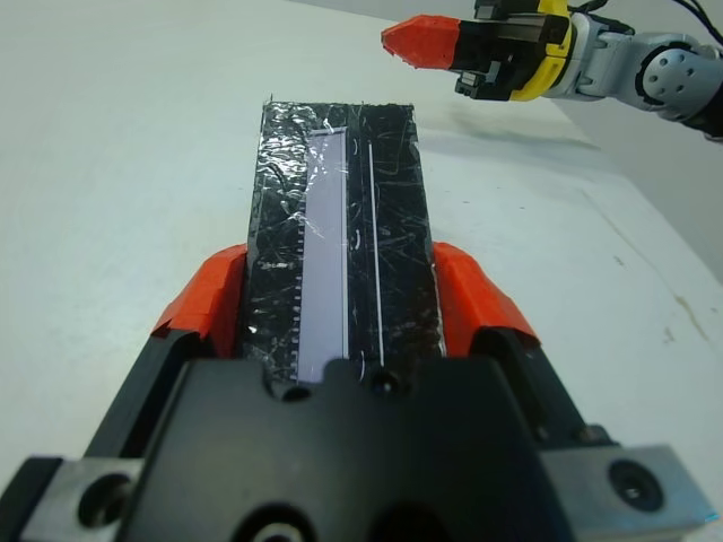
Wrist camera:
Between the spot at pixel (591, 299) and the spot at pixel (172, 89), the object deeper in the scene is the spot at pixel (172, 89).
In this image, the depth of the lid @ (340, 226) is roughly 11.7 cm.
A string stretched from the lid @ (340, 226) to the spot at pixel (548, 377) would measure 7.5 cm.
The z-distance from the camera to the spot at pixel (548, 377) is 7.1 cm.
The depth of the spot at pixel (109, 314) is 11.9 cm.
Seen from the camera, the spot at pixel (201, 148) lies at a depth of 20.4 cm.
